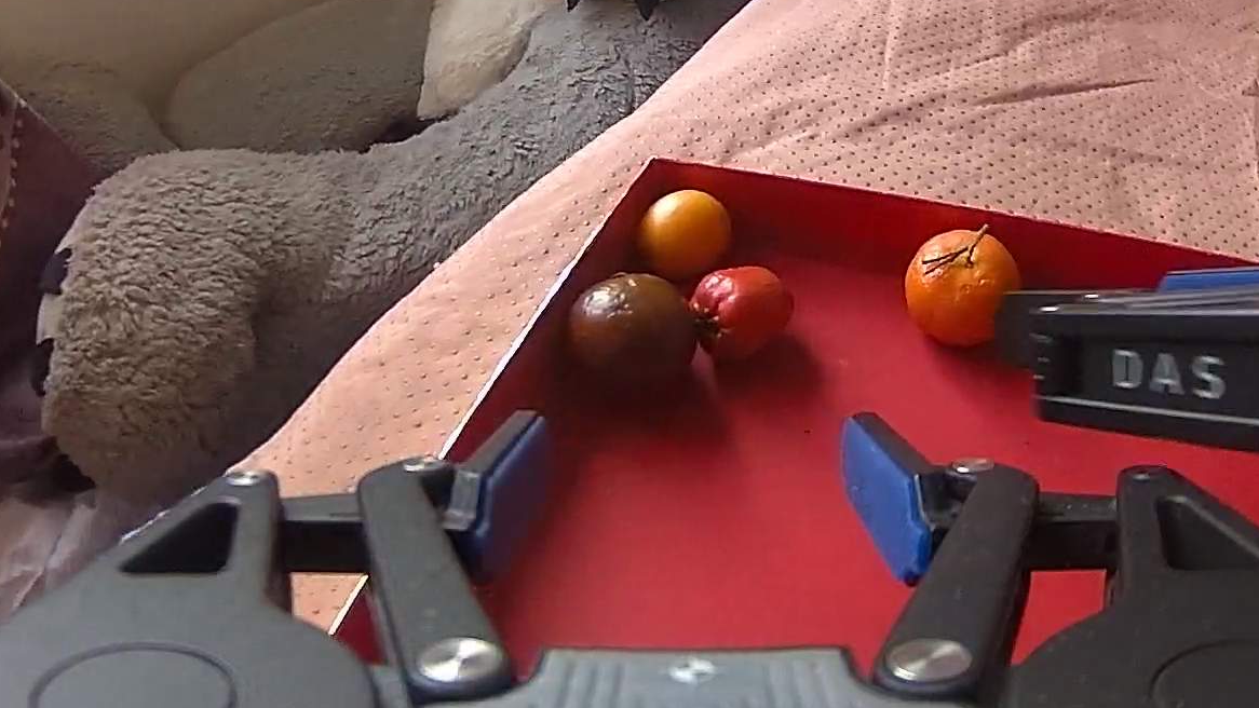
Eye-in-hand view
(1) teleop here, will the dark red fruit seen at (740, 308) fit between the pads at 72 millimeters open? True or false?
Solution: True.
